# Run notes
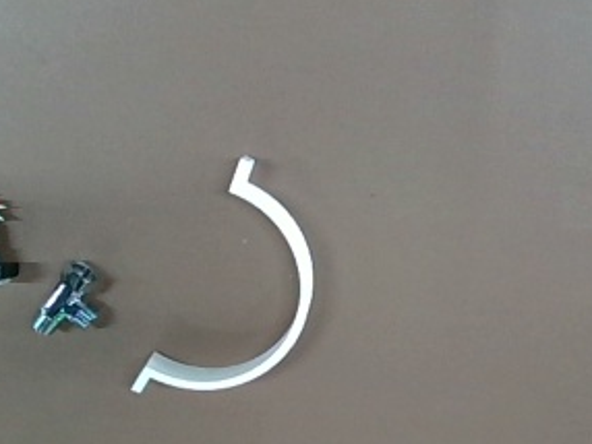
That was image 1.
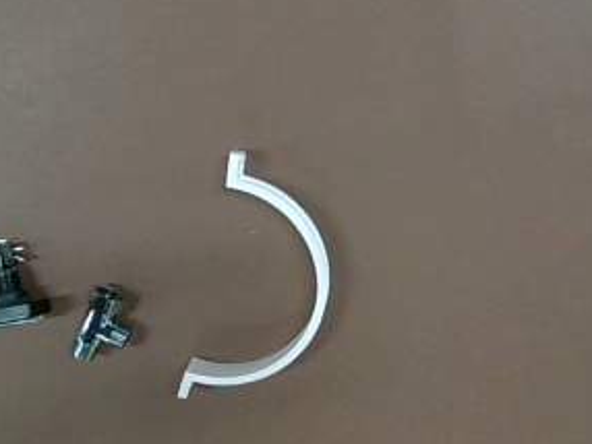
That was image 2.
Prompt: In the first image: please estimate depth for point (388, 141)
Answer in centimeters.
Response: about 57.0 cm

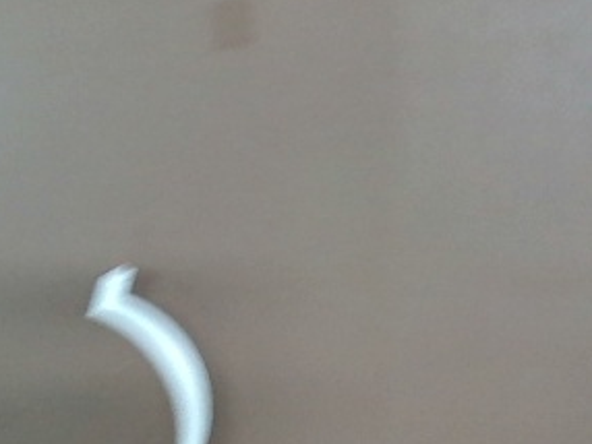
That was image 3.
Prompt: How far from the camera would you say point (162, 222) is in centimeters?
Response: about 50.3 cm

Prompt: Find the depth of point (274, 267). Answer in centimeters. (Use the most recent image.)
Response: about 50.1 cm

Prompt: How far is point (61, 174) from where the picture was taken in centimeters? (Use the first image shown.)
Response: about 59.7 cm

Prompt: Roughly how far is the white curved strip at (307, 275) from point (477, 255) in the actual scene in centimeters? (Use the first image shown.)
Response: about 12.5 cm

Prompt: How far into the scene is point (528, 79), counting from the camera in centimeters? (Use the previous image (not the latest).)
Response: about 56.1 cm

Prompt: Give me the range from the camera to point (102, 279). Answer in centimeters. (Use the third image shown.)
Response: about 50.9 cm

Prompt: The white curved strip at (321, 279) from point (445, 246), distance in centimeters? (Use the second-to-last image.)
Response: about 9.6 cm

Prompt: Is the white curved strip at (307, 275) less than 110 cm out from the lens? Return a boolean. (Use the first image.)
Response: true

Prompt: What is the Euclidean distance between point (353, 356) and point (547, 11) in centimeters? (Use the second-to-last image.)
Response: about 29.2 cm

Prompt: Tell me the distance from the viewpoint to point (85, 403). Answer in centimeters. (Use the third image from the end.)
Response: about 63.0 cm

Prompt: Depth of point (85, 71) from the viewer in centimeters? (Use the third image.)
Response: about 49.8 cm

